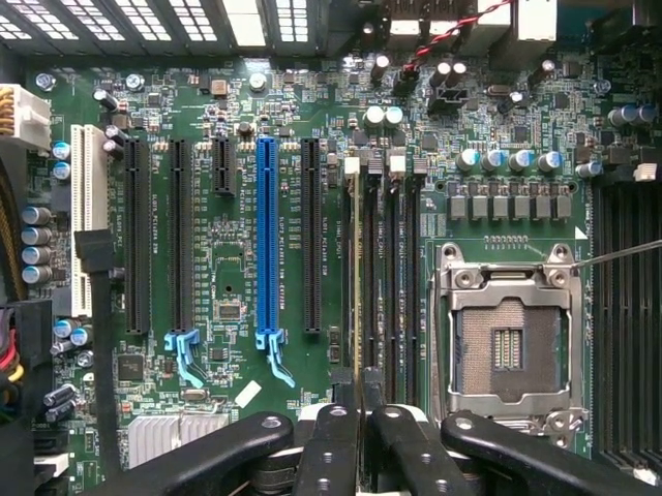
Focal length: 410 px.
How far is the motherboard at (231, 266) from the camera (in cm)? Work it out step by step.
True span ≈ 27.0 cm
Edges: (28, 281), (590, 242)
Span in the image = √((590 - 28)² + (281 - 242)²) = 563 px
Distance = focal length × true span / span in the image = 410 × 27.0 / 563 = 19.7 cm
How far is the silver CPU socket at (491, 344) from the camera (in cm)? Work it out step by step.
True span ≈ 7.1 cm
Edges: (441, 347), (581, 341)
Span in the image = √((581 - 441)² + (347 - 341)²) = 140 px
Distance = focal length × true span / span in the image = 410 × 7.1 / 140 = 20.8 cm
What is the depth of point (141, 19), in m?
0.165
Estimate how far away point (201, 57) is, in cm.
19.5
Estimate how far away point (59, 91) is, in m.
0.193
